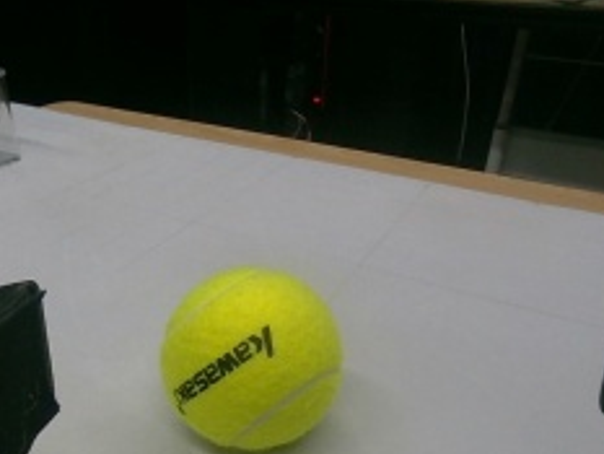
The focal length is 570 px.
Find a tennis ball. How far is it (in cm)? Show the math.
Pixel: (250, 346)
Edge pixels: (251, 268), (251, 450)
Apparent size = 450 - 268 = 182 px
Actual size ~ 6.2 cm
Depth = focal length * actual size / apparent size = 570 * 6.2 / 182 = 19.4 cm
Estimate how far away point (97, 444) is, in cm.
21.4
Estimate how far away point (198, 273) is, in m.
0.322
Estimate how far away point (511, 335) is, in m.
0.277
